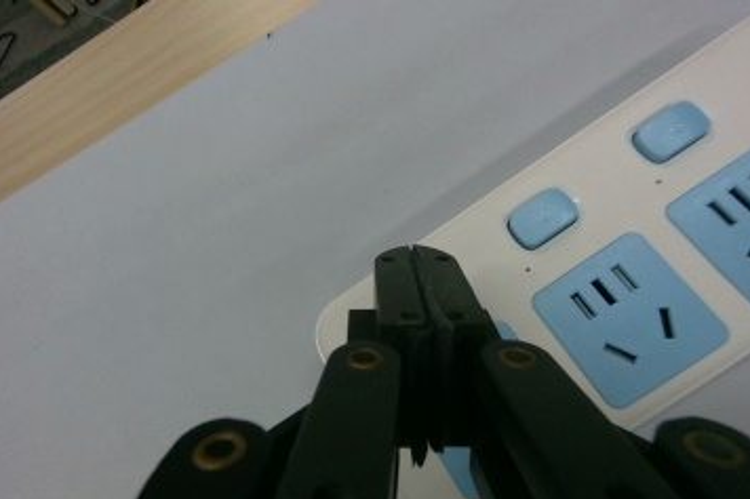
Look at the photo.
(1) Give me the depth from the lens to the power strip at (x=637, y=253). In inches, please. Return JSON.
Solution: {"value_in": 4.6}
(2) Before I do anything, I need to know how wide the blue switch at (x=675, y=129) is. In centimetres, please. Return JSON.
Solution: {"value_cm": 1.3}
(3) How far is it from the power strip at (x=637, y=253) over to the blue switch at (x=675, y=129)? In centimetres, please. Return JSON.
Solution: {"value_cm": 3.6}
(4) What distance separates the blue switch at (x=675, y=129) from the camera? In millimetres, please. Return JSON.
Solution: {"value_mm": 123}
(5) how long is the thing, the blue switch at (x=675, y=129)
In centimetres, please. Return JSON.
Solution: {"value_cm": 1.9}
